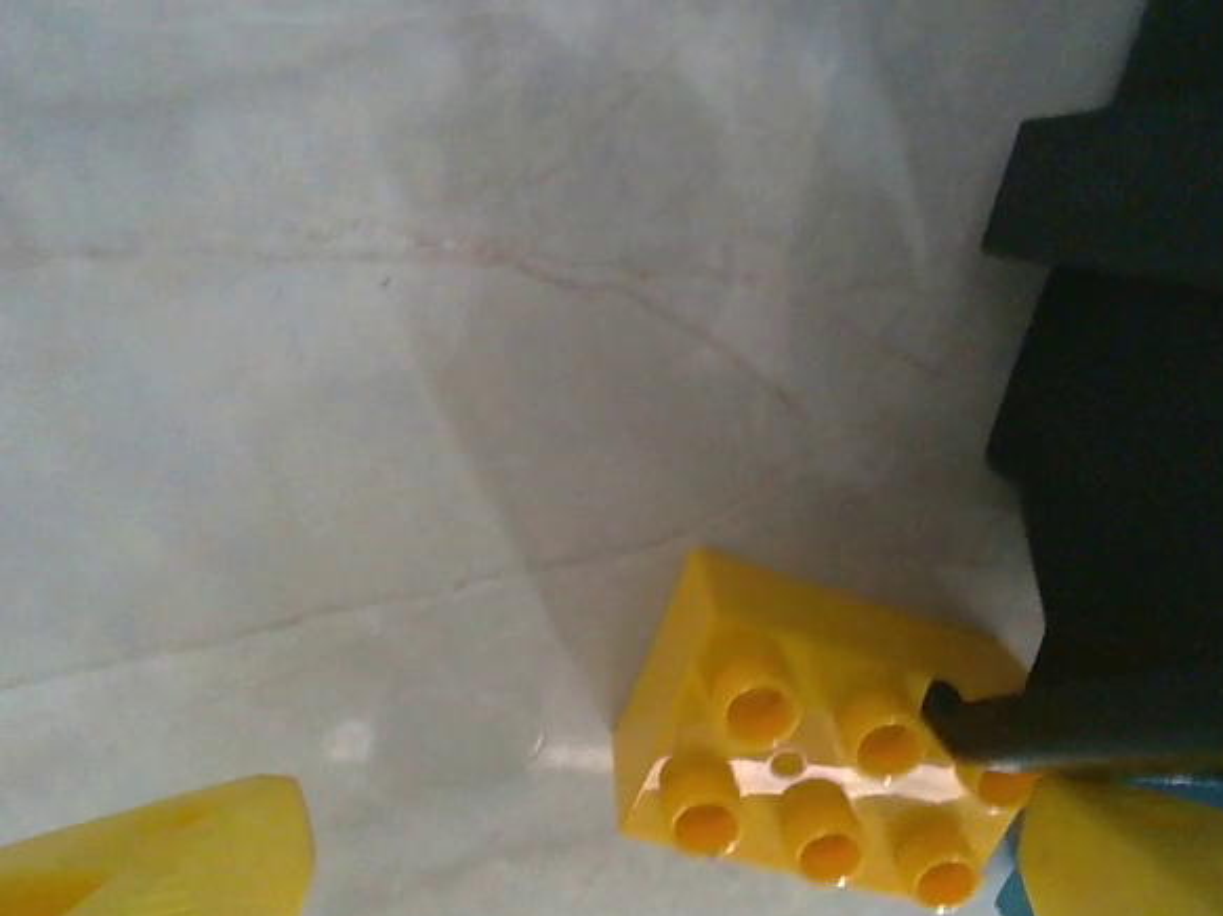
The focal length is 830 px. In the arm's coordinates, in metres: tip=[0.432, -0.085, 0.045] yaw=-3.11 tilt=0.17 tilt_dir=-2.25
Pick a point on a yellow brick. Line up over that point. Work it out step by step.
Yellow brick: at (807, 723)
Spot straight below the gripper: (661, 784)
Offset right in the picture ≈ 0.017 m
Offset up in the picture ≈ 0.008 m
Picture right, in the arm's axes = (cos(yaw), sin(yaw)) = (cos(-3.11), sin(-3.11)) = (-1.000, -0.032)
Picture up, in the arm's axes = (-sin(yaw), cos(yaw)) = (0.032, -1.000)
Move = offset right * picture right + offset up * picture up = 0.017 * (-1.000, -0.032) + 0.008 * (0.032, -1.000) = (-0.017, -0.009) m
Goal = tip + move = (0.432, -0.085) + (-0.017, -0.009) = (0.415, -0.094) m
Length of the move = sqrt((-0.017)^2 + (-0.009)^2) = 0.019 m
Already lined up (within 0.02 m)? 0.019 < 0.02, so yes
